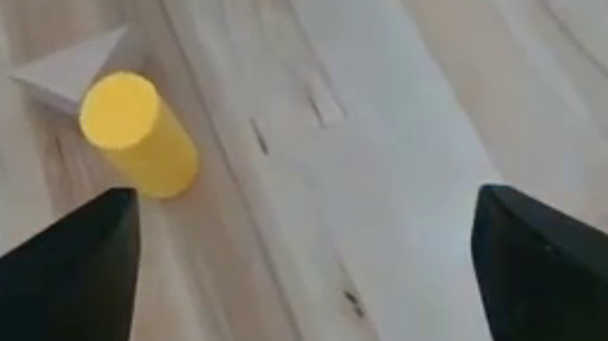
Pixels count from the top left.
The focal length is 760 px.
1. On screen, must the yellow cylinder at (140, 131) move down or up to reach the pale wedge at (73, 73)?
up
2. With the gripper camera view in mind, would the yellow cylinder at (140, 131) be wider than 1 cm? True or false?
true
